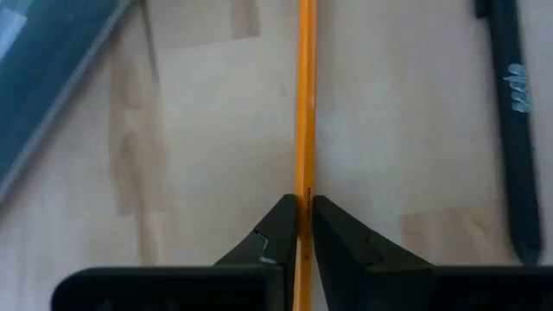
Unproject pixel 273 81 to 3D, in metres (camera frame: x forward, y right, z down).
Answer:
(0.112, -0.002, -0.031)

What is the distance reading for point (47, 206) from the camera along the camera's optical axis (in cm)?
11.1

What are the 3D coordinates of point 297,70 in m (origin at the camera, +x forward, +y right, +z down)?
(0.112, 0.008, -0.035)

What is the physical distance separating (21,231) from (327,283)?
0.396ft

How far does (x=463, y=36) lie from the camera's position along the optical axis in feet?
0.37

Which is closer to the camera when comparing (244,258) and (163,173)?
(244,258)

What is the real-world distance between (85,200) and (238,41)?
8.9cm

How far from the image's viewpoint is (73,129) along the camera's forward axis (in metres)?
0.11

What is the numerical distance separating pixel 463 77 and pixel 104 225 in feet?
0.51

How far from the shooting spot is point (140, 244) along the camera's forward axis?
11.0cm

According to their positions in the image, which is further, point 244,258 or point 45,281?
point 45,281

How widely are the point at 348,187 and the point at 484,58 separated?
76 millimetres

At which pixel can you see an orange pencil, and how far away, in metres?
[304, 103], 0.109 metres

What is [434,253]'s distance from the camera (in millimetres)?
110

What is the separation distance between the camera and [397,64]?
4.42 inches

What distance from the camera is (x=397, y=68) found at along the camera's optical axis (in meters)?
0.11

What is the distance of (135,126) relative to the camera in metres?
0.11
